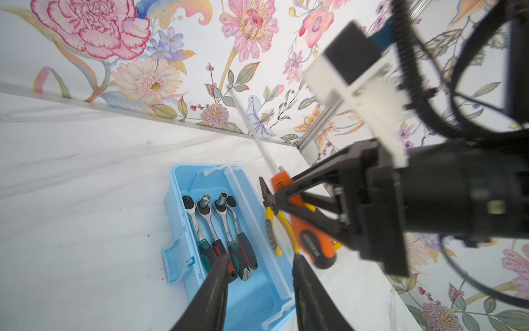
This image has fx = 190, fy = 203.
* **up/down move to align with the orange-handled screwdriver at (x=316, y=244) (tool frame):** down: 5.9 cm
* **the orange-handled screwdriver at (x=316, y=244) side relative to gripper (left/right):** right
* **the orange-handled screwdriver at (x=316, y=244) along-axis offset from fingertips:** 6.4 cm
